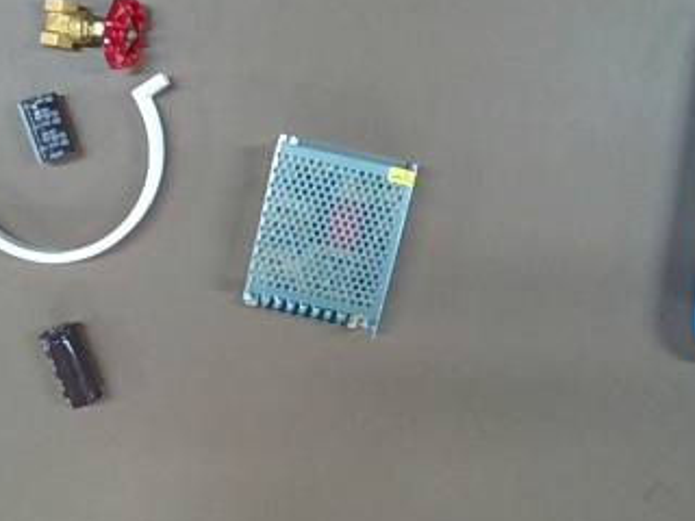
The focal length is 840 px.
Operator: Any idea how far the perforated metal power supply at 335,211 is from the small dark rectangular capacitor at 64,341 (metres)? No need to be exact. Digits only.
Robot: 0.22
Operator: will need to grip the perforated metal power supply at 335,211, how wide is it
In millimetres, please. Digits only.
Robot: 99
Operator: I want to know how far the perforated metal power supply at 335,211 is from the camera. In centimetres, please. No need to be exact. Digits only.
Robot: 60
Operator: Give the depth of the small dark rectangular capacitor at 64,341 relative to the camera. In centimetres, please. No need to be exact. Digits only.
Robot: 63
